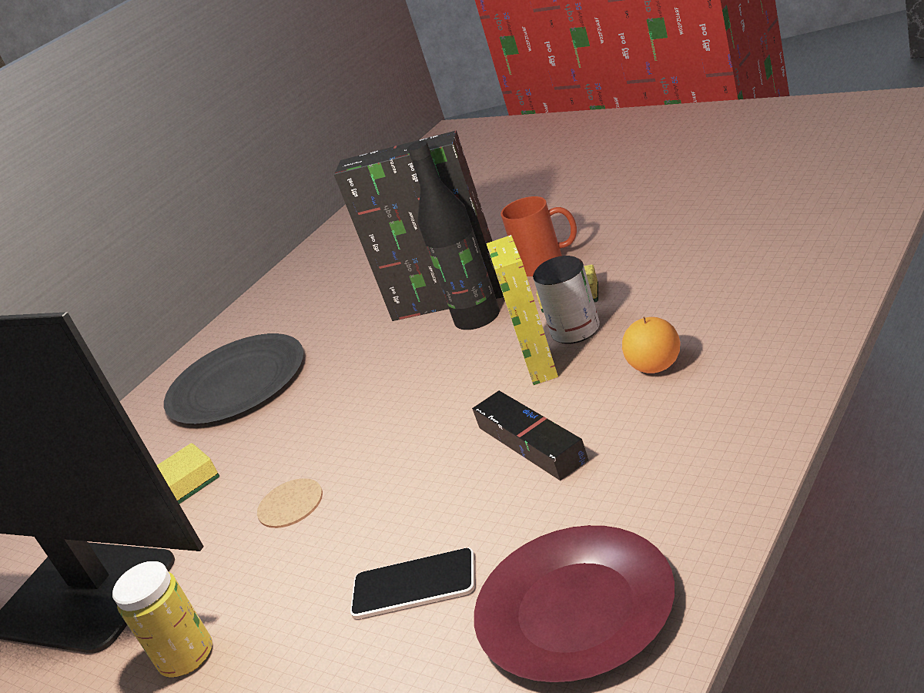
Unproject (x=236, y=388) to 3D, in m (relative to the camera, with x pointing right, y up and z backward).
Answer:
(-0.367, -0.068, -1.748)

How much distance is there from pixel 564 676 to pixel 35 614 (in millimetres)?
741

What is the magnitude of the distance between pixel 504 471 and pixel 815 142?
2.967 feet

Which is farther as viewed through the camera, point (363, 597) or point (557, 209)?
point (557, 209)

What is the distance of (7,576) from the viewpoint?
1.507m

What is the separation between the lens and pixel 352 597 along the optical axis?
1.248m

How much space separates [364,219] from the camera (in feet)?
5.523

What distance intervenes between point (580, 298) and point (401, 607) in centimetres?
53.5

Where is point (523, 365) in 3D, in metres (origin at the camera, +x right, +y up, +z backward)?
(0.089, -0.027, -1.557)

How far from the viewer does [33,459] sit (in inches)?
49.19

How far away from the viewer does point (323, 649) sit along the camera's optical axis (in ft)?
3.941

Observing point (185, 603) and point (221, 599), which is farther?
point (221, 599)

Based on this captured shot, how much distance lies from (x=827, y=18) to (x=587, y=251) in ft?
9.627

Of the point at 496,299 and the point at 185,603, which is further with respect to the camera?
the point at 496,299

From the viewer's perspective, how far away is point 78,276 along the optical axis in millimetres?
1759

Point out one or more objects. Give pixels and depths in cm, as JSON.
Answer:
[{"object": "box", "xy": [522, 309], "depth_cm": 144.3}, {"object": "monitor", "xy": [75, 487], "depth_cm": 125.2}]

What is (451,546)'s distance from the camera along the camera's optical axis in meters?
1.280

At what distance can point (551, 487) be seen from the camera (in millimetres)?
1313
